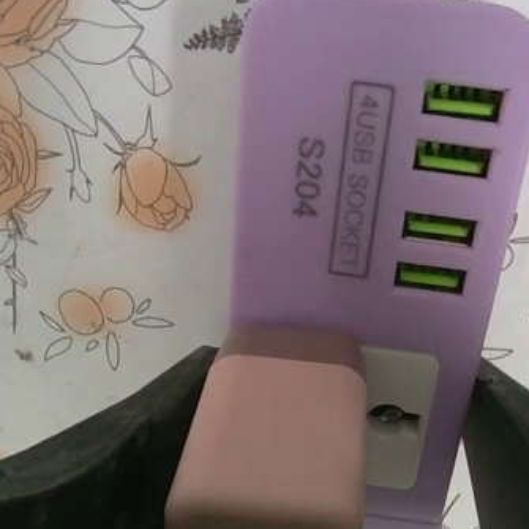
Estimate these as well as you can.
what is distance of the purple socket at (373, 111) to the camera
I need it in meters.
0.100 m
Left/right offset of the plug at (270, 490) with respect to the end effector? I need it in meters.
0.009 m to the left
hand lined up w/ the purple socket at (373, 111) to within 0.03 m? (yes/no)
no
